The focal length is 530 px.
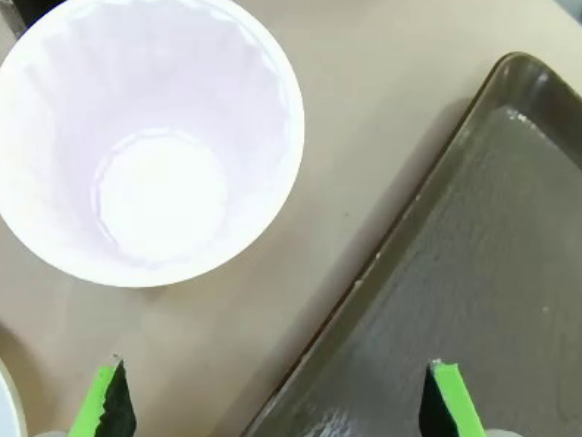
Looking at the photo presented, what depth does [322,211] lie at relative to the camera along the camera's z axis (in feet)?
0.871

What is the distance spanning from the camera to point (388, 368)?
25.2 cm

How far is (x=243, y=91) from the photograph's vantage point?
0.185 metres

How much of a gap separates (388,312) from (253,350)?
0.069 meters

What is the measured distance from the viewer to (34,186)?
0.168 metres

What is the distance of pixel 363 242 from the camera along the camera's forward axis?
0.873 ft

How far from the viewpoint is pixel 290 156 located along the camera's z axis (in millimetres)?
155

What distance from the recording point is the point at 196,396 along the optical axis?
0.239 meters

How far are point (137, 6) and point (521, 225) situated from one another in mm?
226

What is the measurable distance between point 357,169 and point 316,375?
105mm

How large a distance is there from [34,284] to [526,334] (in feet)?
0.840

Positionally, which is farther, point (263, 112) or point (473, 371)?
point (473, 371)

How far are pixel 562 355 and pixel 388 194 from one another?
0.137m

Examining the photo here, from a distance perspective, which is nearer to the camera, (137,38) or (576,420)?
(137,38)

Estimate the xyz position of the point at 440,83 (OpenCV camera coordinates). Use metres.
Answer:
(0.085, -0.077, 0.290)

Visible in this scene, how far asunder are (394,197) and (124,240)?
13.7cm

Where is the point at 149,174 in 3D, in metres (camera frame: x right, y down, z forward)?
(-0.068, -0.021, 0.248)

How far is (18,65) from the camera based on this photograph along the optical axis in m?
0.149

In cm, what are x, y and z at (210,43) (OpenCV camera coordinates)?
(-2.7, -6.1, 17.7)

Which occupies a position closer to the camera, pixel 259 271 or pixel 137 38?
pixel 137 38

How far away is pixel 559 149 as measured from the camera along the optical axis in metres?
0.293
